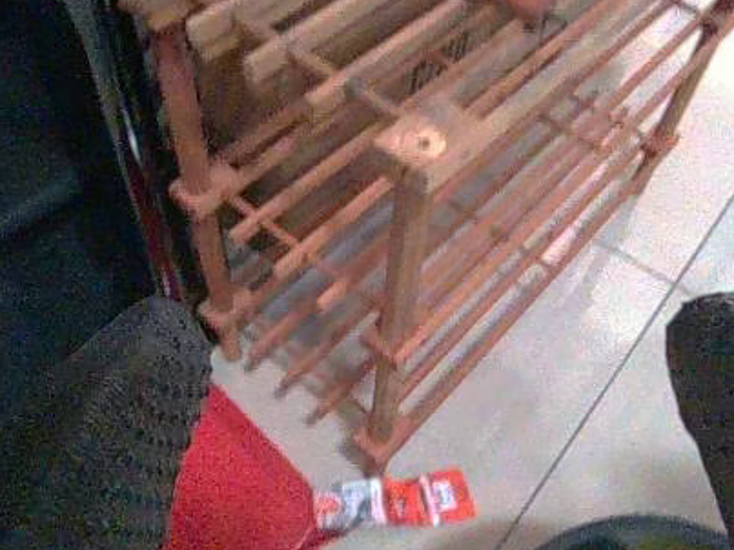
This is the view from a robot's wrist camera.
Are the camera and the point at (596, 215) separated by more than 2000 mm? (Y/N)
N.

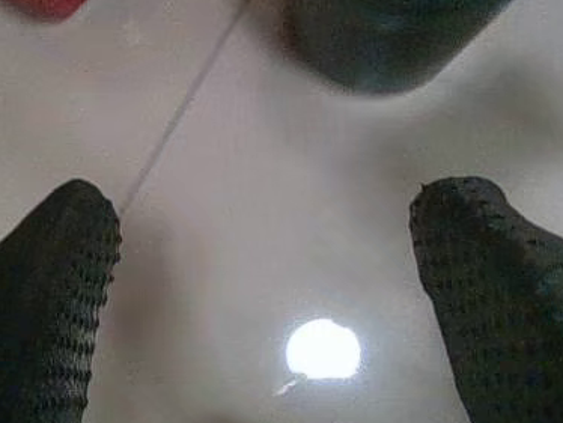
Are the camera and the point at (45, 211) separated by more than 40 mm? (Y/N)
Y.

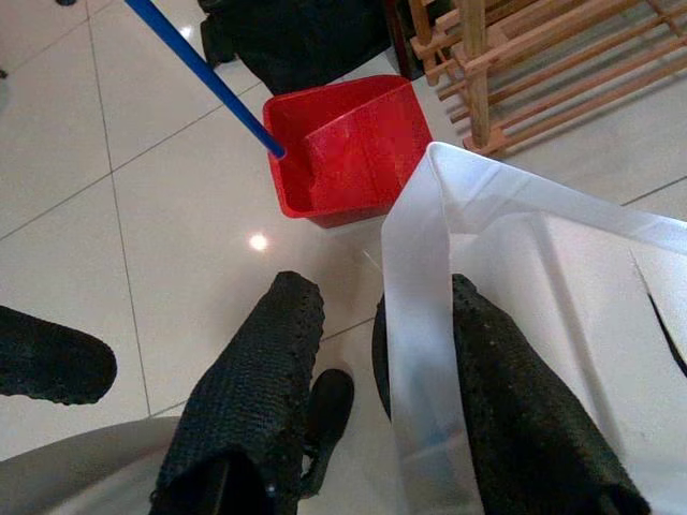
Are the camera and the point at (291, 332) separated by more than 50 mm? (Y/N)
Y.

